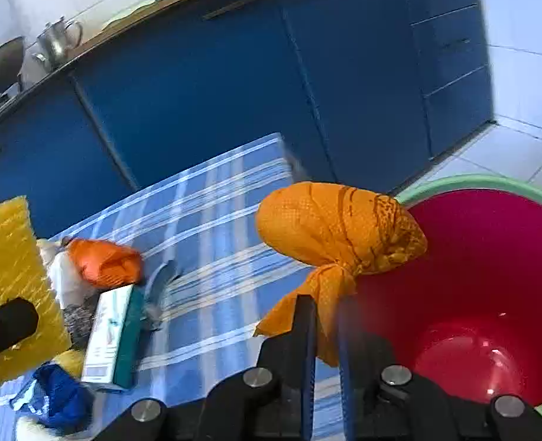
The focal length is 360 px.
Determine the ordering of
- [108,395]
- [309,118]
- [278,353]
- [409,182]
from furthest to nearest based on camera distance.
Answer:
[409,182], [309,118], [108,395], [278,353]

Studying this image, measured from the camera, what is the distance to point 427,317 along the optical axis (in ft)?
1.38

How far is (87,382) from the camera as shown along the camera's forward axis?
26.3 cm

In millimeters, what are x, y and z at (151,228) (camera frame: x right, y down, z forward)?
(-153, 11, 443)

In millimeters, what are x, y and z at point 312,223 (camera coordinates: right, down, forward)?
(14, 1, 124)

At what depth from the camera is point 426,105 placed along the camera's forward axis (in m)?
1.03

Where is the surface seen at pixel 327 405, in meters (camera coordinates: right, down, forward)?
(0.031, 0.112, 0.198)

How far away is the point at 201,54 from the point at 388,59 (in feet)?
1.71

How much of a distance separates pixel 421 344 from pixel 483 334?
8.9cm

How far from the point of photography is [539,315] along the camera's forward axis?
0.32 meters

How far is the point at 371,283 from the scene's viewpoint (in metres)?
0.32

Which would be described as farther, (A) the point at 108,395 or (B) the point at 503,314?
(B) the point at 503,314

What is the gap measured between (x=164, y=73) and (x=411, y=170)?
0.83 m

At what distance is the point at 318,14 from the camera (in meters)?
0.76

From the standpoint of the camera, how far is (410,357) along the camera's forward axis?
422 mm

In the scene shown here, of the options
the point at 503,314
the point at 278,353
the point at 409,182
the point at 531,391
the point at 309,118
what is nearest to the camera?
the point at 278,353

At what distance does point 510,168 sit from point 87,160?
124.3cm

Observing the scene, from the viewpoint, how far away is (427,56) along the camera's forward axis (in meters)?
0.95

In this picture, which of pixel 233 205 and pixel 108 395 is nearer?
pixel 108 395

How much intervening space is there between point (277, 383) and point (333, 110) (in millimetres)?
896

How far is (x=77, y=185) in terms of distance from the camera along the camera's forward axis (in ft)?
2.29

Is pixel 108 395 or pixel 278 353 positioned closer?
pixel 278 353

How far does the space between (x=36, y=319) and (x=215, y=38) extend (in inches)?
27.40
